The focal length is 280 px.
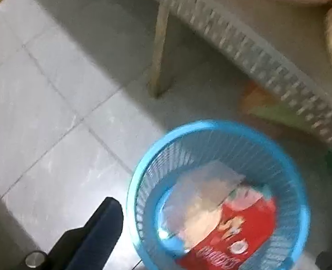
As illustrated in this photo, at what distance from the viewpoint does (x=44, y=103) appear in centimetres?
61.3

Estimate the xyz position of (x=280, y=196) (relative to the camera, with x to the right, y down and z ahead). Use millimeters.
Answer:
(167, 95, 391)

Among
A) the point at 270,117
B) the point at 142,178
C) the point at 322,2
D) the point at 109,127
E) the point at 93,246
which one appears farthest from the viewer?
the point at 109,127

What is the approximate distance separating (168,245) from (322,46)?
0.371 m

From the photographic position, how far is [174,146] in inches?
15.41

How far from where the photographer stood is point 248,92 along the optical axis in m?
0.532

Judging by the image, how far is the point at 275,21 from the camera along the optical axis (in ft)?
0.923

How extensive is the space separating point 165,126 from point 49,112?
0.268 meters

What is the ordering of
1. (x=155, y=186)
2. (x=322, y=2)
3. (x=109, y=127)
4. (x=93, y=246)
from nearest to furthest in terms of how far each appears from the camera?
(x=93, y=246) → (x=322, y=2) → (x=155, y=186) → (x=109, y=127)

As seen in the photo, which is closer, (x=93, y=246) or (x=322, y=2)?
(x=93, y=246)

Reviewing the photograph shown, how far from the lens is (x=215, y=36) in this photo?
1.026 ft

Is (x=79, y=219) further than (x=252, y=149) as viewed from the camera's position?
Yes

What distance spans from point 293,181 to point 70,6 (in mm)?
722

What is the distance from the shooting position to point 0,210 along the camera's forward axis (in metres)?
0.522

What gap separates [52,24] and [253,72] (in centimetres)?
61.5

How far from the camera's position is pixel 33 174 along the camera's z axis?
1.821ft

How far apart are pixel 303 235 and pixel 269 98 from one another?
27.2 cm

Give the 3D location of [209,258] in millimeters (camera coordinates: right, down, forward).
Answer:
(59, 191, 407)

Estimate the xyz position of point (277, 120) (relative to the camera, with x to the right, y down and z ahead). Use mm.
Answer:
(216, -29, 523)

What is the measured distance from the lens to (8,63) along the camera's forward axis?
64.2 centimetres

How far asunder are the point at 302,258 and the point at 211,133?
14.77 inches

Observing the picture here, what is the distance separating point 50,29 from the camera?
2.253ft

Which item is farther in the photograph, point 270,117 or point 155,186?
point 270,117
